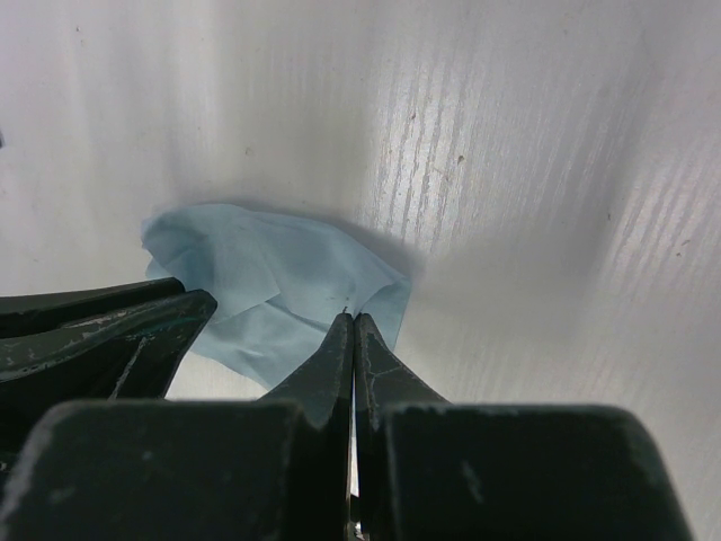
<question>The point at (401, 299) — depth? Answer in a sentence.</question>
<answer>I'd say 161 millimeters.</answer>
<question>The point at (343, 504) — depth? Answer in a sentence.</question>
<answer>I'd say 66 millimeters.</answer>
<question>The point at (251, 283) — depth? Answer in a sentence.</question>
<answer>I'd say 187 millimeters.</answer>
